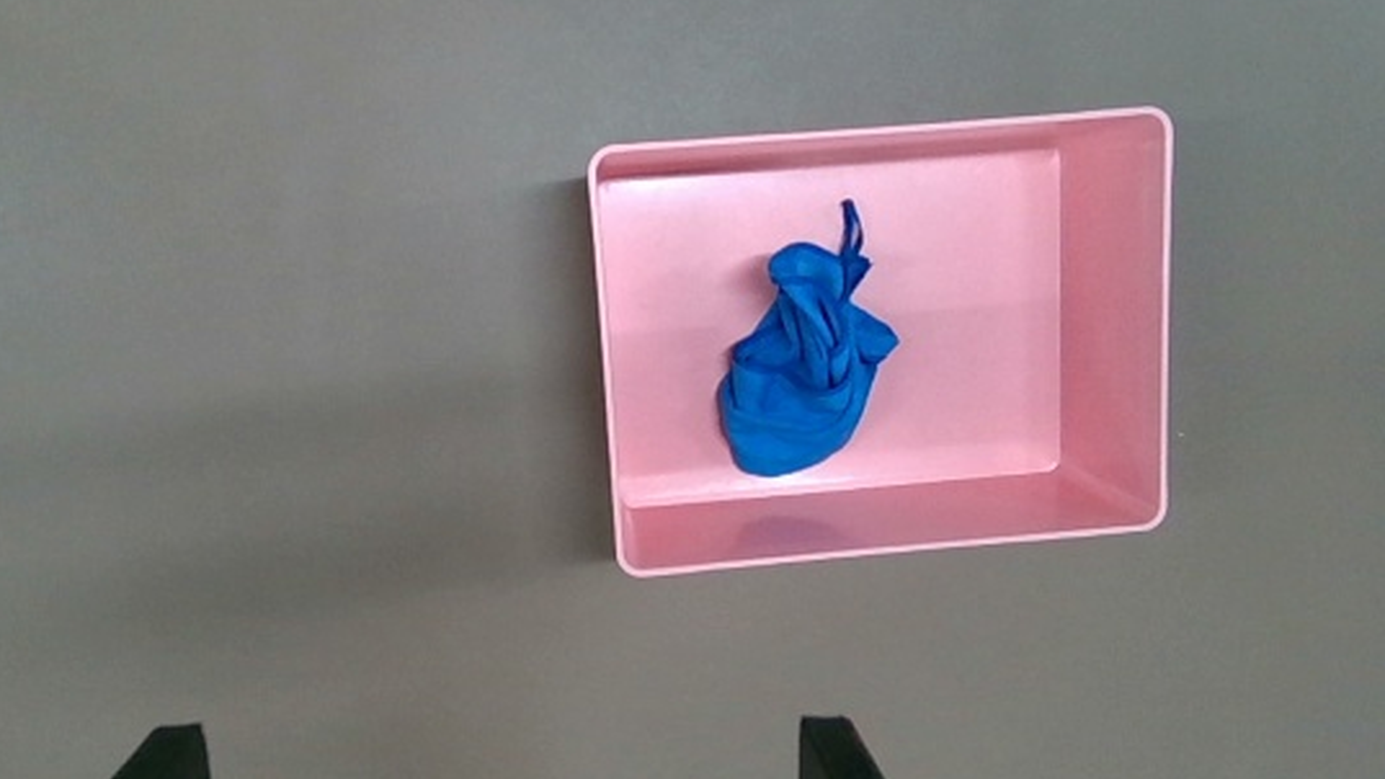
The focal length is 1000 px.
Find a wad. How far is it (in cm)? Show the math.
Pixel: (803, 370)
Edges: (759, 474), (861, 237)
Size in pixels = √((861 − 759)² + (474 − 237)²) = 258 px
Physical size ≈ 16.5 cm
Depth = focal length × physical size / size in pixels = 1000 × 16.5 / 258 = 64.0 cm
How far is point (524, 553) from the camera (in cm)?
66.3
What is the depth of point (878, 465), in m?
0.663
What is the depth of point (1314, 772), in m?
0.708
